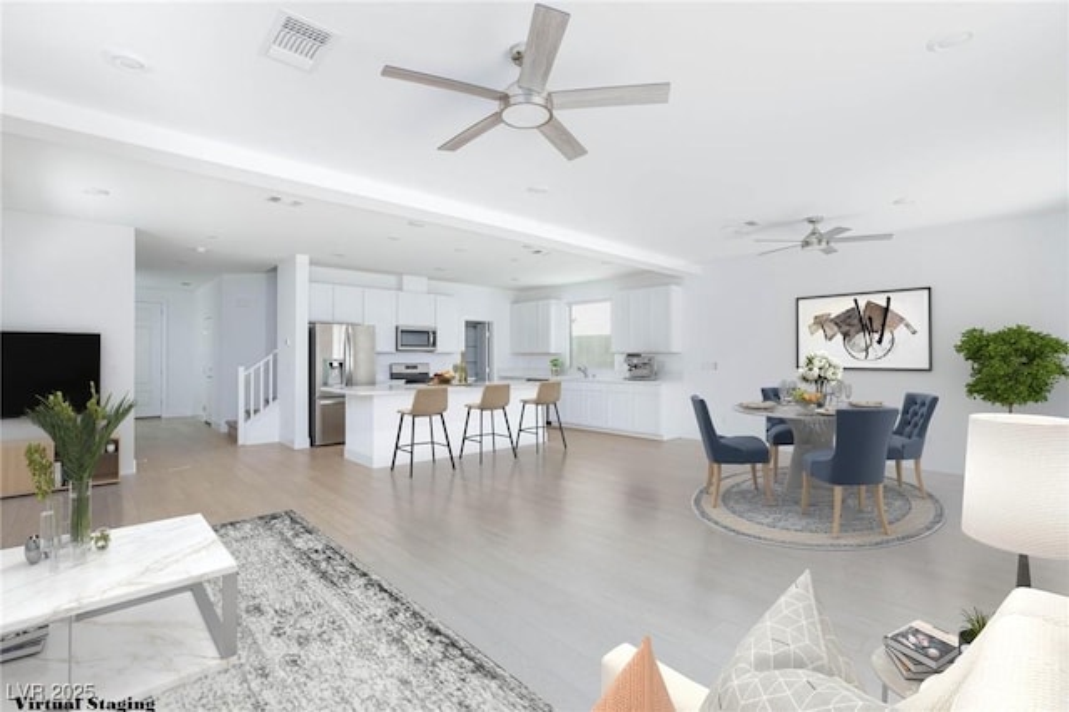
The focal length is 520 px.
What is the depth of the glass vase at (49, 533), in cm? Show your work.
Endpoints: (45, 508), (50, 559)
Physical size ≈ 21.1 cm
Apparent size = √((50 - 45)² + (559 - 508)²) = 51 px
Depth = focal length · physical size / apparent size = 520 · 21.1 / 51 = 215.1 cm
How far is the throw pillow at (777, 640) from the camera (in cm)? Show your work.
Endpoints: (700, 710), (850, 668)
Physical size ≈ 29.3 cm
Apparent size = √((850 - 700)² + (710 - 668)²) = 156 px
Depth = focal length · physical size / apparent size = 520 · 29.3 / 156 = 97.7 cm
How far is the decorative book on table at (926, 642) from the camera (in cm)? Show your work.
Endpoints: (890, 632), (953, 661)
Physical size ≈ 18.5 cm
Apparent size = √((953 - 890)² + (661 - 632)²) = 69 px
Depth = focal length · physical size / apparent size = 520 · 18.5 / 69 = 139.4 cm
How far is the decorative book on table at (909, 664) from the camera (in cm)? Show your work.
Endpoints: (884, 646), (935, 672)
Physical size ≈ 14.7 cm
Apparent size = √((935 - 884)² + (672 - 646)²) = 57 px
Depth = focal length · physical size / apparent size = 520 · 14.7 / 57 = 134.1 cm
